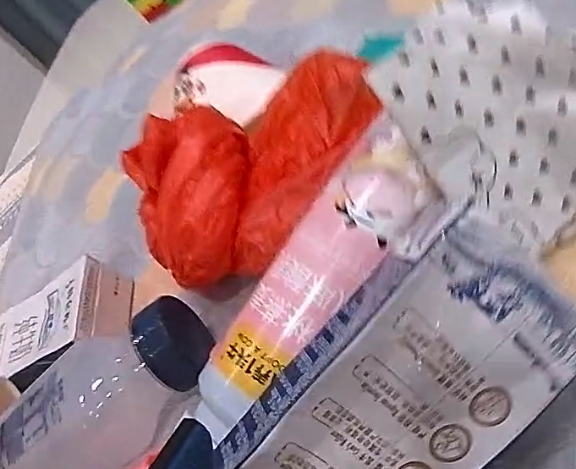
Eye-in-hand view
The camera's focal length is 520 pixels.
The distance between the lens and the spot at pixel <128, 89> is 46.2 centimeters.
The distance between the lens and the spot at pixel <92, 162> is 42.5 centimeters.
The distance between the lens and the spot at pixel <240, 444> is 12.6 centimeters.
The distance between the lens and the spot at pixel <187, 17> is 47.9 centimeters.
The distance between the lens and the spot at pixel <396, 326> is 11.9 centimeters.
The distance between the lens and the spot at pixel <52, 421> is 20.9 centimeters.
